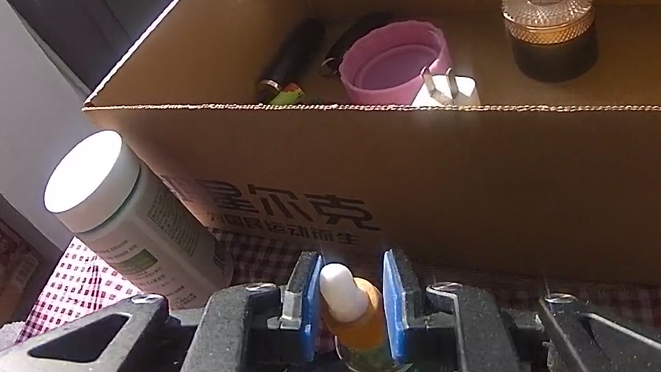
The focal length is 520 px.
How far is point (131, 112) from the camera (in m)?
0.22
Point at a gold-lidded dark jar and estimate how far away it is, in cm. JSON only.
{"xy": [549, 10], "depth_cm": 26.3}
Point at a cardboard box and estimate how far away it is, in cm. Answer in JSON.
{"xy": [630, 170], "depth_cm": 13.8}
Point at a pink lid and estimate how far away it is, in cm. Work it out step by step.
Location: (382, 67)
Edges: (344, 86), (446, 44)
Span in the image = sqrt((446 - 344)^2 + (86 - 44)^2) = 110 px
True span: about 6.9 cm
Depth = focal length * true span / span in the image = 520 * 6.9 / 110 = 32.6 cm
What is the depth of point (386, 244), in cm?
23.1
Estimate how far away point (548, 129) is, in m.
0.14
